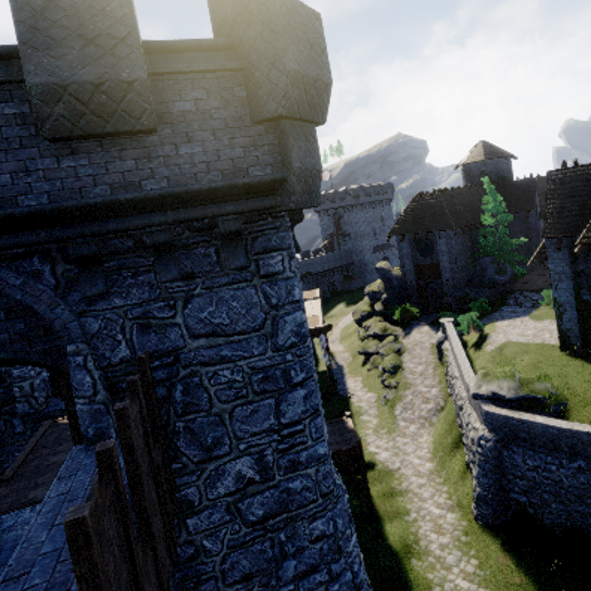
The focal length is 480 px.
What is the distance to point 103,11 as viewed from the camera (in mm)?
6116

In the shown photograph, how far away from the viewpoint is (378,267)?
45.6m

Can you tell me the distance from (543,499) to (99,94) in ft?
61.0

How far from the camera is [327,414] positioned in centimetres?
3317

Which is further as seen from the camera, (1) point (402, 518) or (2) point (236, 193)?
(1) point (402, 518)

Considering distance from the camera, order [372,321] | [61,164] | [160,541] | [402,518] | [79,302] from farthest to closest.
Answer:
[372,321] → [402,518] → [79,302] → [61,164] → [160,541]

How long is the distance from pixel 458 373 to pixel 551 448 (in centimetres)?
924

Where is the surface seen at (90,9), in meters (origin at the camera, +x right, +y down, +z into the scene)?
(-2.57, -3.63, 6.09)

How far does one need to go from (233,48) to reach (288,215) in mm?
2766

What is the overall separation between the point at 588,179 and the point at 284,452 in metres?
20.7

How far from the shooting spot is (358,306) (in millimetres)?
48312

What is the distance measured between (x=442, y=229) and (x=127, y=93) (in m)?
35.9

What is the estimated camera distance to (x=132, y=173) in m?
6.89

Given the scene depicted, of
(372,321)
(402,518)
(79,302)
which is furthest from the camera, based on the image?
(372,321)

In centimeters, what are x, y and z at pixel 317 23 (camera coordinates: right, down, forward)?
(35, -444, 736)

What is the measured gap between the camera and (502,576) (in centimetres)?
1706

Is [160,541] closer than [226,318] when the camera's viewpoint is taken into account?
Yes

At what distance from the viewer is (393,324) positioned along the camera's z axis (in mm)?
42751

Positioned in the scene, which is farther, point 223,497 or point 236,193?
point 223,497

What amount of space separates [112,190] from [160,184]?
2.02 feet

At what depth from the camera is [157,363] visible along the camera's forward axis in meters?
7.75

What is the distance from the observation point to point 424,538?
65.8ft

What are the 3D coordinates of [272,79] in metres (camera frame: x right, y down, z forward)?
(-0.33, -3.15, 6.76)
